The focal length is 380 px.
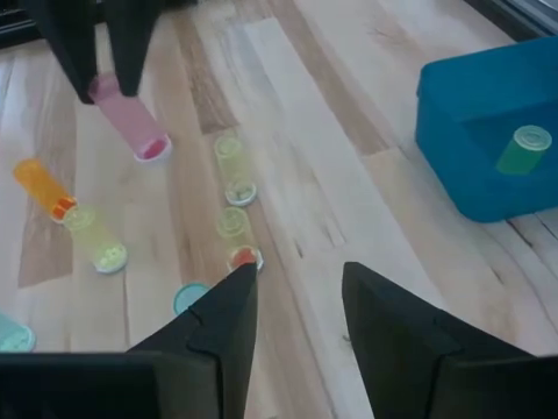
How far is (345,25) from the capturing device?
468 millimetres

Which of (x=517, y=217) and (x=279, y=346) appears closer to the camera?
(x=279, y=346)

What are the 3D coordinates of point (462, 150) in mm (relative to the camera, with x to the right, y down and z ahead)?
(128, -41, 269)

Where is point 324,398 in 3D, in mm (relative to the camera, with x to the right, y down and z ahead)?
(28, 118, 236)

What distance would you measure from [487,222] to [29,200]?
0.401 m

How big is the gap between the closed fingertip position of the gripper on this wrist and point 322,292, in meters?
0.172

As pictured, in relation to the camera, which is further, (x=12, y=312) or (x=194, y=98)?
(x=194, y=98)

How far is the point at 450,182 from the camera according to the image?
0.993 ft

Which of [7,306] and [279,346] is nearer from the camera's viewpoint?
[279,346]

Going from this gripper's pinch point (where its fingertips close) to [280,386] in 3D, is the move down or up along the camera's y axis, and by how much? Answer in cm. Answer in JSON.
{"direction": "down", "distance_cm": 9.5}

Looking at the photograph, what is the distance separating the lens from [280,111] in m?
0.388

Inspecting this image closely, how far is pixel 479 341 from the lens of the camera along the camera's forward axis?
63 millimetres

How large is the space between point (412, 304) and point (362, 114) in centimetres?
32.1

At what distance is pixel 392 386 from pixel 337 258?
0.705 feet

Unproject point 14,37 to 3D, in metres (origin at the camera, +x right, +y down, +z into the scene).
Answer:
(-0.368, -0.239, 0.508)

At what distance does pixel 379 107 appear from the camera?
379mm

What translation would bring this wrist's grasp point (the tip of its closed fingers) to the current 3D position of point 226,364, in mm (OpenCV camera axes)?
(-15, 7, -46)

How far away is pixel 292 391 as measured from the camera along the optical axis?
239mm

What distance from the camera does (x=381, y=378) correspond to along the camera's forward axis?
0.080 meters

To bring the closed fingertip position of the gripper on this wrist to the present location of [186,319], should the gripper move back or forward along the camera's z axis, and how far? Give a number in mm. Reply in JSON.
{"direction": "back", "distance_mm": 40}

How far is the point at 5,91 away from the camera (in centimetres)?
45.4

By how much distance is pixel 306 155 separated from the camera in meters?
0.351

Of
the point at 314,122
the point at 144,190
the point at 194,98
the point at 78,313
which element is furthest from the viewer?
the point at 194,98

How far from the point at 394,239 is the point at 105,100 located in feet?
0.732

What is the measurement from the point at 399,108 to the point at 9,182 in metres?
0.393

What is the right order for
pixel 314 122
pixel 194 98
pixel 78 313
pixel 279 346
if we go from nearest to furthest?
pixel 279 346 → pixel 78 313 → pixel 314 122 → pixel 194 98

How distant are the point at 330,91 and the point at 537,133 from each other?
0.197 m
